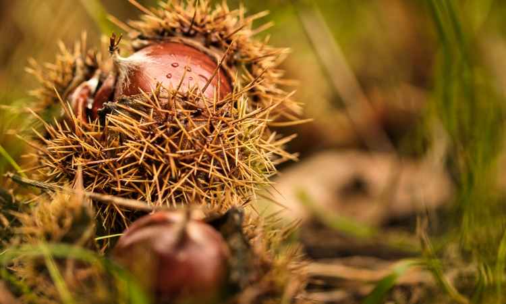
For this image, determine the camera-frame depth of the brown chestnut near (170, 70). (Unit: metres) Estimated at 0.21 m.
